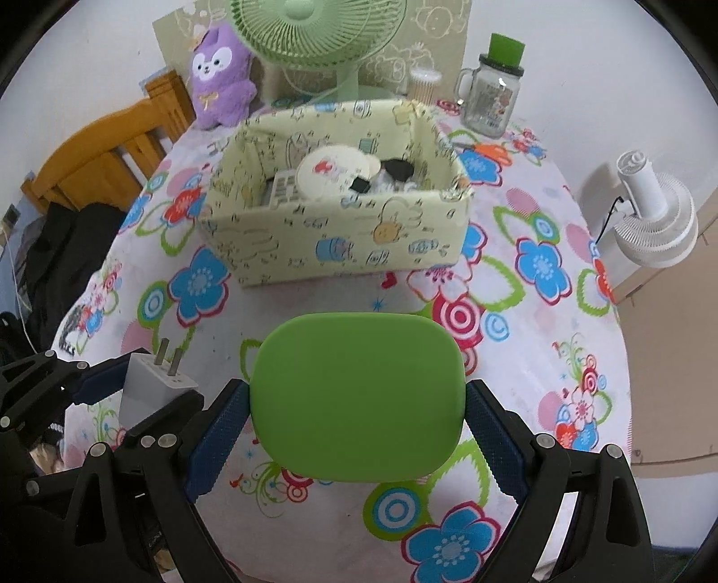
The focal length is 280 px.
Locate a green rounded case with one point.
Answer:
[356, 393]

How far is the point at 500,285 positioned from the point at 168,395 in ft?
0.92

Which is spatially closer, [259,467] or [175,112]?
[259,467]

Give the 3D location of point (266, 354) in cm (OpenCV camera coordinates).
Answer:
(-3.8, 2.0, 11.2)

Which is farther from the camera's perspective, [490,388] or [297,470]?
[490,388]

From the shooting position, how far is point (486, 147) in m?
0.35

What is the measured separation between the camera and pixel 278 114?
22.5 cm

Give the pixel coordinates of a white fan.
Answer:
(654, 214)

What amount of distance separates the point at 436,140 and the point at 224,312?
0.25 metres

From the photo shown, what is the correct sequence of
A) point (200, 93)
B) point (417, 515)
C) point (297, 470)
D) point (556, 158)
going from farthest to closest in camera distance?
point (556, 158) → point (200, 93) → point (417, 515) → point (297, 470)

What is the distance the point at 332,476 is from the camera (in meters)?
0.10

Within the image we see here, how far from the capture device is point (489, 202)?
0.966ft

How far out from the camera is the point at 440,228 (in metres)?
0.19

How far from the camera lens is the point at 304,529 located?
167 mm

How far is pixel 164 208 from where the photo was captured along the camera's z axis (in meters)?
0.31

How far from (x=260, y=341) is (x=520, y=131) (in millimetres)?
563

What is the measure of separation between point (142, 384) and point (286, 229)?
13.4 centimetres

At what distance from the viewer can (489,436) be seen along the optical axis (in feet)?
0.27

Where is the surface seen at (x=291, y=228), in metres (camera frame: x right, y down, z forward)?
(-0.044, -0.054, 0.179)
